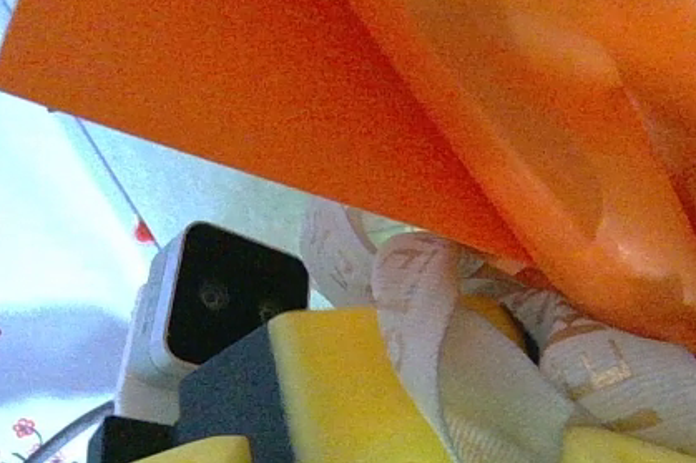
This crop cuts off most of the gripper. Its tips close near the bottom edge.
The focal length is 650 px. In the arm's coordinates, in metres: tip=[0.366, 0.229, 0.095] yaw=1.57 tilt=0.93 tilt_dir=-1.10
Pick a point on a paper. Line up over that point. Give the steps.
Paper: at (524, 9)
Going straight down, the gripper lands at: (407, 461)
Error right in the picture ≈ -0.009 m (as if seen from straight overhead; perspective puts the point's pixel right of the landing spot)
Error up in the picture ≈ 0.058 m
Picture right, in the arm's axes = (cos(yaw), sin(yaw)) = (cos(1.57), sin(1.57)) = (0.001, 1.000)
Picture up, in the arm's axes = (-sin(yaw), cos(yaw)) = (-1.000, 0.001)
Move = error right × picture right + error up × picture up = -0.009 × (0.001, 1.000) + 0.058 × (-1.000, 0.001) = (-0.058, -0.009) m
Goal = tip + move = (0.366, 0.229) + (-0.058, -0.009) = (0.308, 0.220) m
Distance to move = √((-0.058)² + (-0.009)²) = 0.059 m
Lined up before the move (within 0.02 m)? 0.059 ≥ 0.02, so no
